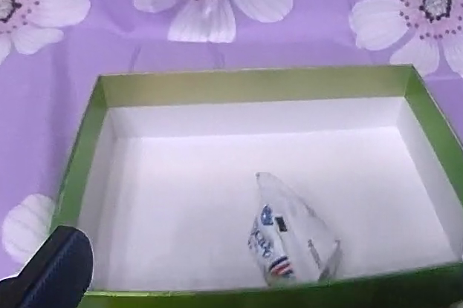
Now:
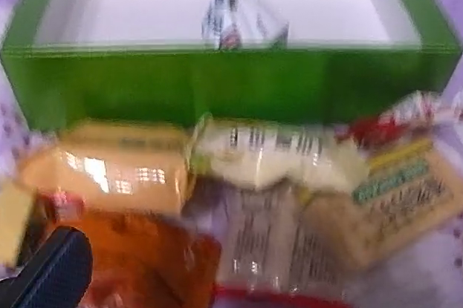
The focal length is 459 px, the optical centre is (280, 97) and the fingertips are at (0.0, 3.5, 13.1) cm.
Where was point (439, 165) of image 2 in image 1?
out of view
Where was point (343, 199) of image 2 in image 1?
out of view
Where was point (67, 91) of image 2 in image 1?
out of view
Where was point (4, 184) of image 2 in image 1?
out of view
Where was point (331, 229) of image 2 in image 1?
out of view
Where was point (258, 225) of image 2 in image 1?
out of view
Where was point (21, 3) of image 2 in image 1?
[57, 205]
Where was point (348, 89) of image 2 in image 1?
[399, 298]
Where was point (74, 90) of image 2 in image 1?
out of view
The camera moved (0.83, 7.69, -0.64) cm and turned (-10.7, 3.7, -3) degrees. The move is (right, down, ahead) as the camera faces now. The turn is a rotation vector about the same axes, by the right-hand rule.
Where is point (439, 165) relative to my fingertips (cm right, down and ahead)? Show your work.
Match in image 1: out of view, so can't triangulate
Estimated depth ~ 25.8 cm
Right of the camera ~ 9.5 cm
Down from the camera ~ 4.1 cm
From the fingertips = (right, down, depth) - fingertips = (9.5, 4.1, 25.8) - (0.0, 3.5, 13.1) = (9.5, 0.6, 12.7) cm
Would closing now pinch that exact spot? no
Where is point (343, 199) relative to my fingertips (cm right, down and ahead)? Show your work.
Match in image 1: out of view, so can't triangulate
Estimated depth ~ 22.2 cm
Right of the camera ~ 3.2 cm
Down from the camera ~ 5.1 cm
From the fingertips = (right, down, depth) - fingertips = (3.2, 5.1, 22.2) - (0.0, 3.5, 13.1) = (3.2, 1.6, 9.1) cm
Would closing now pinch that exact spot? no
